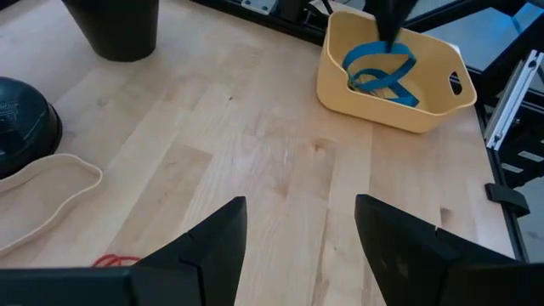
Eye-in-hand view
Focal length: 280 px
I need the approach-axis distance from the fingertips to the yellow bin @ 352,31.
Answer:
Approx. 35.8 cm.
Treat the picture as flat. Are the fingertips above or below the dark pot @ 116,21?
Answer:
The fingertips appear below the dark pot @ 116,21 in the picture.
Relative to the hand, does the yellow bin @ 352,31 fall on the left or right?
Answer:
That's right.
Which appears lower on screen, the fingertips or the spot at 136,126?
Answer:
The fingertips are lower in the photo.
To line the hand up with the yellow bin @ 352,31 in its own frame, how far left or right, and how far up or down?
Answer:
Move the gripper 10.7 cm right and 9.1 cm up.
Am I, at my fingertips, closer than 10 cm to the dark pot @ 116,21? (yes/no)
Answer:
no
